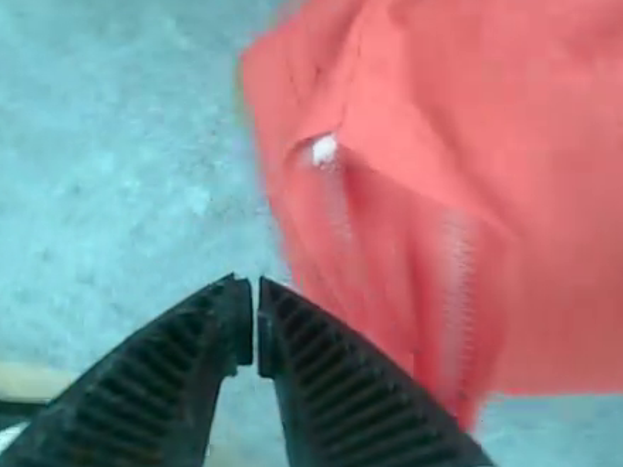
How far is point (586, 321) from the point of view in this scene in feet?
0.57

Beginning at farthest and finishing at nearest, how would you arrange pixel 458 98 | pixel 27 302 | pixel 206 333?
pixel 27 302 → pixel 458 98 → pixel 206 333

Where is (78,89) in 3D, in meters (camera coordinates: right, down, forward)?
(-0.054, -0.033, 0.148)

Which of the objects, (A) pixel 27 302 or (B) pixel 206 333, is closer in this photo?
(B) pixel 206 333

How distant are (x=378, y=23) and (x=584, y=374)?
114 millimetres

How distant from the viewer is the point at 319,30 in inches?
5.51

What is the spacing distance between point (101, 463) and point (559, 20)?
0.410 feet

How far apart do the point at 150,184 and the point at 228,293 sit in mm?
47

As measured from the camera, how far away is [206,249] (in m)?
0.17

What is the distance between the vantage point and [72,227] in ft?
0.54

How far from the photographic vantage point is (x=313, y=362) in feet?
0.35

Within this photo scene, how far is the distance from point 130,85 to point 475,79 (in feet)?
0.26

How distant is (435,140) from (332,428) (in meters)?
0.07

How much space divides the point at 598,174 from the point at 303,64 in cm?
7.5

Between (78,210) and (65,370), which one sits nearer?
(78,210)

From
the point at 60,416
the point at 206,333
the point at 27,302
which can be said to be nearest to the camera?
the point at 60,416

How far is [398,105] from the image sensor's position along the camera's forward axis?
14.0cm

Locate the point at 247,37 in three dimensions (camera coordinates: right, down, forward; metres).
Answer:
(-0.014, -0.044, 0.142)

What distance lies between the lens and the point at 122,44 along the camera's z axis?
0.14 meters

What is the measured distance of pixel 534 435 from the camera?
0.20 m

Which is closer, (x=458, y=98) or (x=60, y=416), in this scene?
(x=60, y=416)

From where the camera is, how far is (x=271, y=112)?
148 millimetres

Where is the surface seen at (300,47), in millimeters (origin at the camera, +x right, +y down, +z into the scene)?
(-2, -41, 141)
